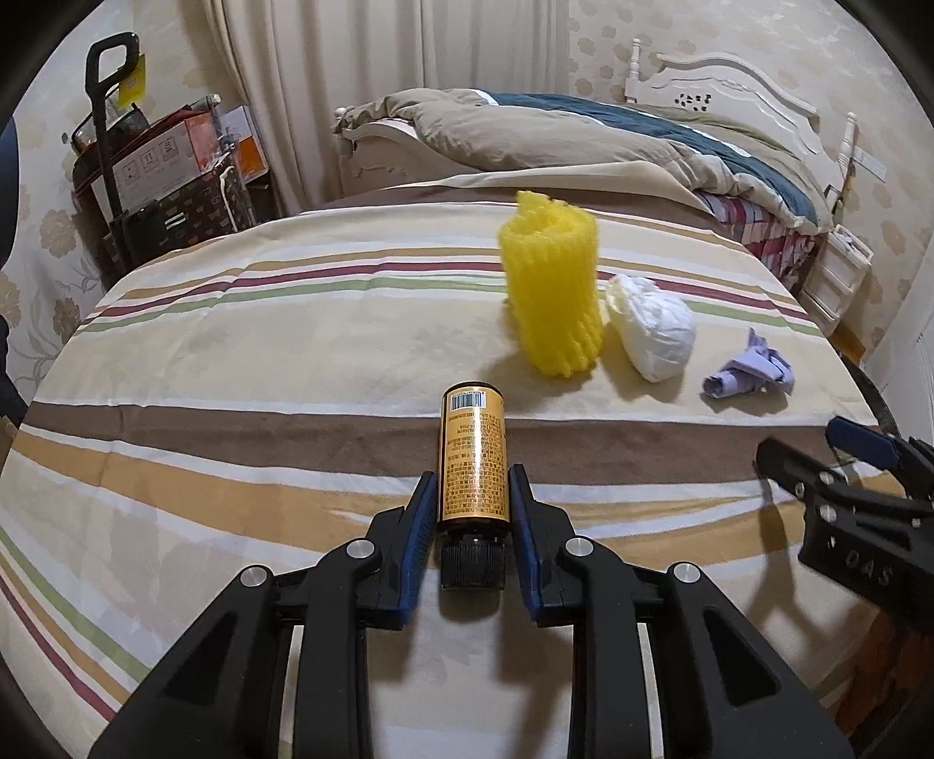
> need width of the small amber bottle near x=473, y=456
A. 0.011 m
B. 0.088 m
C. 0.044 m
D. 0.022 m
D.
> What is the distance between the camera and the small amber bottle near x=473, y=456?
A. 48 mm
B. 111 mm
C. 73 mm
B.
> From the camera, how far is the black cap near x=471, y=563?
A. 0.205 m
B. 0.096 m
B.
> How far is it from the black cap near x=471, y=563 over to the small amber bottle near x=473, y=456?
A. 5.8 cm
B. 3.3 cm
B.
